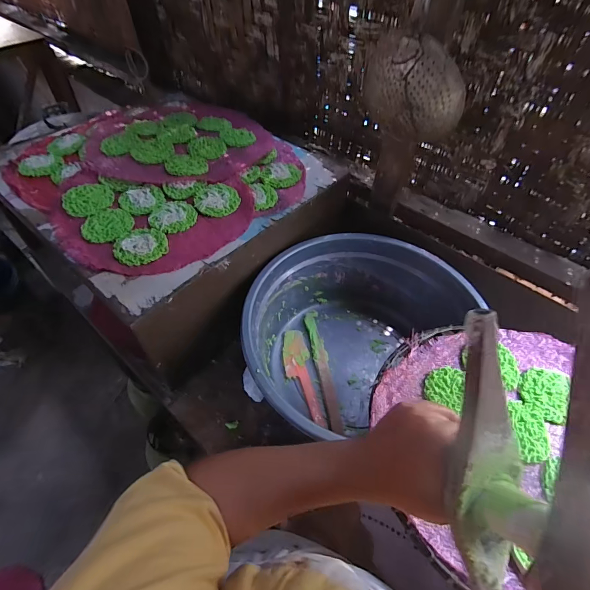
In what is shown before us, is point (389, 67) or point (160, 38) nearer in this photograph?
point (389, 67)

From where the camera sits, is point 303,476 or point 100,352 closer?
point 303,476

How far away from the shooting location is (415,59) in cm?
49.9

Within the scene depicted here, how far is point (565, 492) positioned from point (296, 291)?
1.871 feet

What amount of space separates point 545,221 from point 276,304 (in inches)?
23.13

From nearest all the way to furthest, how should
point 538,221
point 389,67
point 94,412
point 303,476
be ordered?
point 303,476
point 389,67
point 538,221
point 94,412

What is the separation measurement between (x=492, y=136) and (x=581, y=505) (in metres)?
0.715

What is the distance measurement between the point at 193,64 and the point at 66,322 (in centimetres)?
114.7

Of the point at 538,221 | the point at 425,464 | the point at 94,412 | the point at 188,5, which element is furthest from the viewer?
the point at 94,412

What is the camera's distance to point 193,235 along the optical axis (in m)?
0.575

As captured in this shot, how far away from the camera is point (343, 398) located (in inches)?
25.46

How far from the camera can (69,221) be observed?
57.3 cm

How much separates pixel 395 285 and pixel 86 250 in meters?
0.579

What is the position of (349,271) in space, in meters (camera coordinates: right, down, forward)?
(0.120, -0.051, 0.736)

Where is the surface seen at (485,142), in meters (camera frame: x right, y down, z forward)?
(0.396, -0.318, 0.700)

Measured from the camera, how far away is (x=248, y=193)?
2.087ft

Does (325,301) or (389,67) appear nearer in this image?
(389,67)

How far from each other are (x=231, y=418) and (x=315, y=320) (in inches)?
10.75

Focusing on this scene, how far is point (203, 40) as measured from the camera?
3.289 ft

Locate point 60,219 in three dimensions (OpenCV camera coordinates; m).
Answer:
(-0.402, -0.129, 0.576)

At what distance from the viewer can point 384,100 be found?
571 mm

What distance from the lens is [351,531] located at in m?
0.524

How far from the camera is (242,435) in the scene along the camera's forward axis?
597 millimetres
